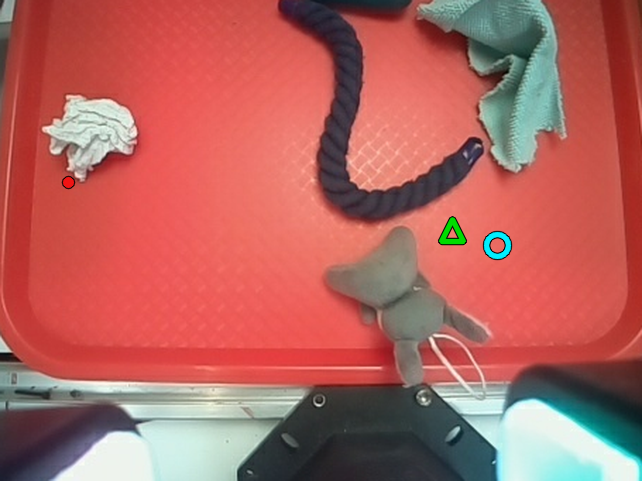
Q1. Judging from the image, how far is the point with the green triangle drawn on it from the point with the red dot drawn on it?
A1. About 9.2 inches apart.

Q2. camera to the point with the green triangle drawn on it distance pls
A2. Estimated at 10.8 inches.

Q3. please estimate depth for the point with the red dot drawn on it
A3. 11.1 inches or so.

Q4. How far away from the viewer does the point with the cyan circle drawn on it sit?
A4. Estimated at 10.8 inches.

